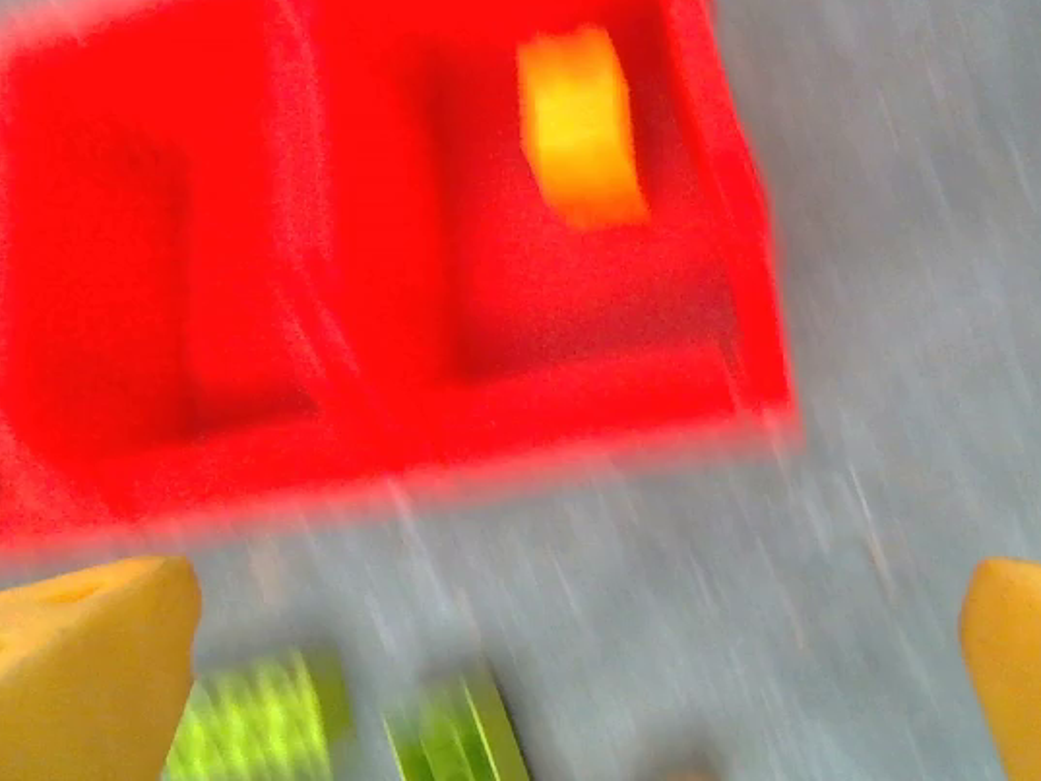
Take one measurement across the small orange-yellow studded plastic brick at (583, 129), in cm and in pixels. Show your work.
Physical size ≈ 3.6 cm
Opposite edges: (522, 140), (631, 122)
Size in pixels = √((631 - 522)² + (140 - 122)²) = 110 px
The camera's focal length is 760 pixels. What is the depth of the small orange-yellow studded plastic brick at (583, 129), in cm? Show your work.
Depth = focal length · physical size / size in pixels = 760 · 3.6 / 110 = 24.9 cm
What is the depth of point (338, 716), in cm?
25.9
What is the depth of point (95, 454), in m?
0.259
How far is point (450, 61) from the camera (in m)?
0.294
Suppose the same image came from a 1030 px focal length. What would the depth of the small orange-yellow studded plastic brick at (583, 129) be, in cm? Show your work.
Depth = focal length · physical size / size in pixels = 1030 · 3.6 / 110 = 33.7 cm
